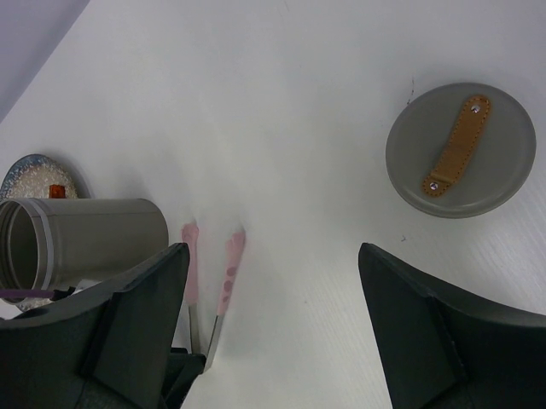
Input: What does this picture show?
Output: A white surface holds a round grey lid with a brown strap, an open grey canister on its side, two utensils with pink handles and part of a patterned dish with pale contents, with dark gripper fingers at the bottom.
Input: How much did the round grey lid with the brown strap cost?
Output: Can't tell from the photo.
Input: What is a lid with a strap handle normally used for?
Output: Covering and closing a container.
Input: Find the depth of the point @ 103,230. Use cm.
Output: 35.8 cm
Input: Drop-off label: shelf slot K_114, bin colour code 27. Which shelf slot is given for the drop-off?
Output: K_114
